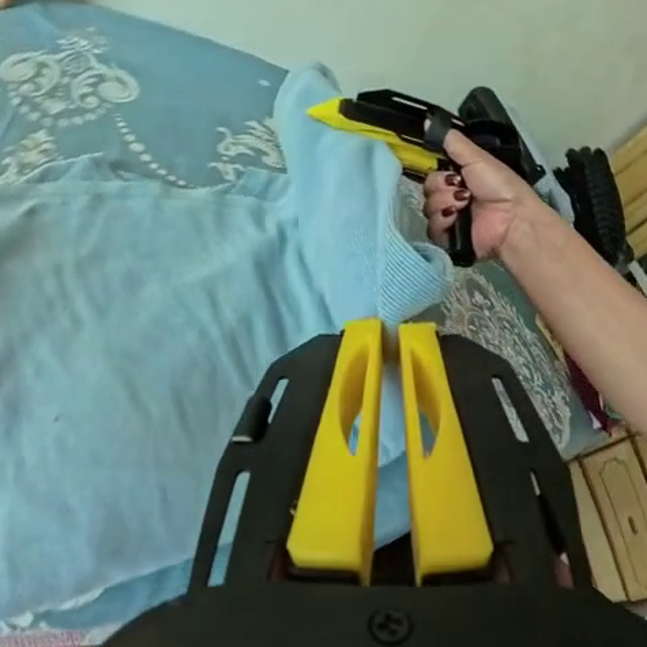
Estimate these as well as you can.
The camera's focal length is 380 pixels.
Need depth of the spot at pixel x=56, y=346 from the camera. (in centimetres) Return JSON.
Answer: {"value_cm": 31.7}
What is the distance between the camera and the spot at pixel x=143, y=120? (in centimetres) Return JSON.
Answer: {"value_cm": 57.9}
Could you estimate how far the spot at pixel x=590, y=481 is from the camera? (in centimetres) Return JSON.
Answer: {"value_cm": 156.7}
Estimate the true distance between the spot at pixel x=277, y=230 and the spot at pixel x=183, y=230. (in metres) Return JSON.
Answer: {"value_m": 0.143}
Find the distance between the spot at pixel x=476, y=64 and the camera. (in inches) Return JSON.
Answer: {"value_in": 43.2}
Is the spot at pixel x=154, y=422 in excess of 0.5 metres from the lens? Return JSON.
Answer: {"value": false}
